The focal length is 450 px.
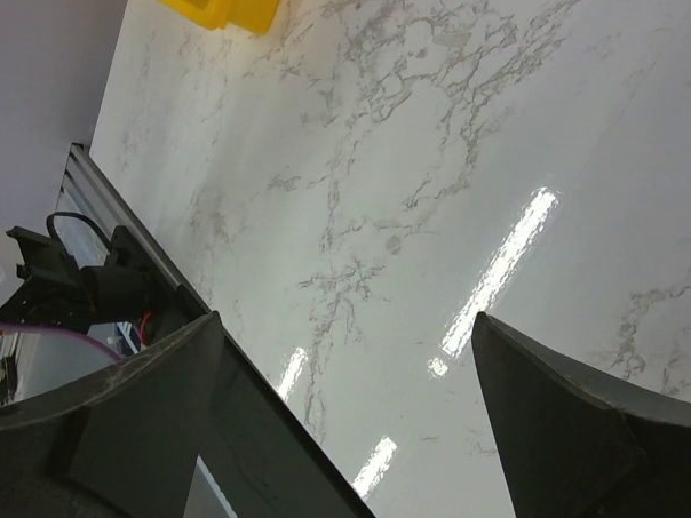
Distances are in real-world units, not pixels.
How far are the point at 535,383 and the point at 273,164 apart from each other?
1.058 feet

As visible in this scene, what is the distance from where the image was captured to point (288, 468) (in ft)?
1.193

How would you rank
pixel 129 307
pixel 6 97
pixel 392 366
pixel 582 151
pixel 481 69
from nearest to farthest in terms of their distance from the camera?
pixel 582 151 → pixel 481 69 → pixel 392 366 → pixel 129 307 → pixel 6 97

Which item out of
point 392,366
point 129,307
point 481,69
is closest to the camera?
point 481,69

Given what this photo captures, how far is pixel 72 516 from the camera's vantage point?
71 millimetres

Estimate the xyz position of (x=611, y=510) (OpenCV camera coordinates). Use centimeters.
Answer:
(4.3, 4.1, 7.0)

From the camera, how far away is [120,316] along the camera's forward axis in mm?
474

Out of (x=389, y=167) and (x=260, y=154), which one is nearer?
(x=389, y=167)

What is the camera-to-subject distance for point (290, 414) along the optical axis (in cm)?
36.8

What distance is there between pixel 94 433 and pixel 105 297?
1.397 ft

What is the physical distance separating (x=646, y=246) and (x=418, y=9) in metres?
0.204

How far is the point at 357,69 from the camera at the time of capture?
0.327 meters

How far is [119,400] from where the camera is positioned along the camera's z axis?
8.5cm

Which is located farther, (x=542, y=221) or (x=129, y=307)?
(x=129, y=307)

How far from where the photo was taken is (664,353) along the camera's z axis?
0.206 meters

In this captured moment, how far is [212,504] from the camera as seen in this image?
0.431 metres

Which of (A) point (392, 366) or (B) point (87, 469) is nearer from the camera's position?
(B) point (87, 469)

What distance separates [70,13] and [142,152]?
0.762ft

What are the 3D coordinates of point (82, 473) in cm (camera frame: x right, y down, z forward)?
(-4.3, 3.6, 7.3)

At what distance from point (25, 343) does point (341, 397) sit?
742 millimetres

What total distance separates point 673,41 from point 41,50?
2.277ft

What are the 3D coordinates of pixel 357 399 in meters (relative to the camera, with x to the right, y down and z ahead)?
(0.009, 0.102, 0.324)

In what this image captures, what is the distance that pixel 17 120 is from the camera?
61.6 centimetres
